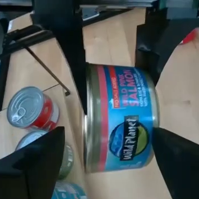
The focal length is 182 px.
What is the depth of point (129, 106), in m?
0.105
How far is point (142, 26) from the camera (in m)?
0.153
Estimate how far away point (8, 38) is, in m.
0.616
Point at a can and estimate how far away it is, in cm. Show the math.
Pixel: (27, 109)
Edges: (7, 105), (59, 110)
Size in the image = sqrt((59 - 7)**2 + (110 - 105)**2) = 52 px
Actual size ~ 10.1 cm
Depth = focal length * actual size / size in the image = 182 * 10.1 / 52 = 35.4 cm
